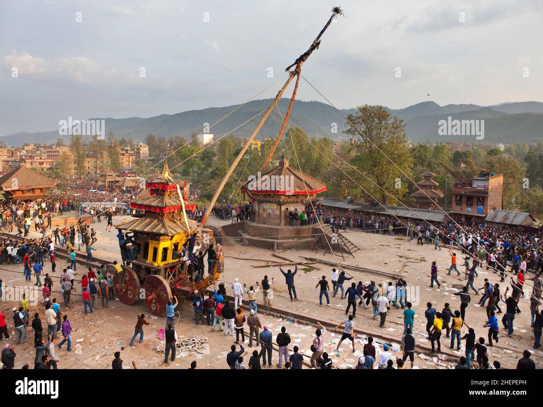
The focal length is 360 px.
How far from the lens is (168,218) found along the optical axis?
13.9m

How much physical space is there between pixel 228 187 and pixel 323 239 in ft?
107

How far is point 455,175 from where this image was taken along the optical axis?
59868mm

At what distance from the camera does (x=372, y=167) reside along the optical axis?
124 feet

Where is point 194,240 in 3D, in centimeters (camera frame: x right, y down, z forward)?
(-312, 150, 1477)

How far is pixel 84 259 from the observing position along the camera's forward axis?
2006cm

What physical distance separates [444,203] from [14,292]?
5007 centimetres

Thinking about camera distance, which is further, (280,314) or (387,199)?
(387,199)

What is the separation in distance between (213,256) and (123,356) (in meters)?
5.47

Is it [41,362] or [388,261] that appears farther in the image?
[388,261]

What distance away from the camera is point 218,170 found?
5911 cm

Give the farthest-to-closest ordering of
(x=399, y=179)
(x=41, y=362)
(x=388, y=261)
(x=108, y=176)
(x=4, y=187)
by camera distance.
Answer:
(x=108, y=176) > (x=399, y=179) > (x=4, y=187) > (x=388, y=261) > (x=41, y=362)

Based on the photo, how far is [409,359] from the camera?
10492mm

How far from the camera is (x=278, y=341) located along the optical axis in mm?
9813

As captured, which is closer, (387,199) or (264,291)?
(264,291)

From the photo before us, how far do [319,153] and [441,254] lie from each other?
39487 mm

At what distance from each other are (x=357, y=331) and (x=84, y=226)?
1798 centimetres

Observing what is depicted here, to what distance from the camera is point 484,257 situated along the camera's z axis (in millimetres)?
20194

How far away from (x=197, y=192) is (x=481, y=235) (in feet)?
152

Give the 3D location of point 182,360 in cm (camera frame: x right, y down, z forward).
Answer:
(-262, 462, 1068)

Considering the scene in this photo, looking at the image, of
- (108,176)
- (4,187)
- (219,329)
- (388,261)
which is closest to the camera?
(219,329)

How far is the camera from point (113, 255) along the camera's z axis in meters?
21.1

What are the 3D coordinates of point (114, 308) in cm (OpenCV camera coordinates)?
(-622, 417, 1439)
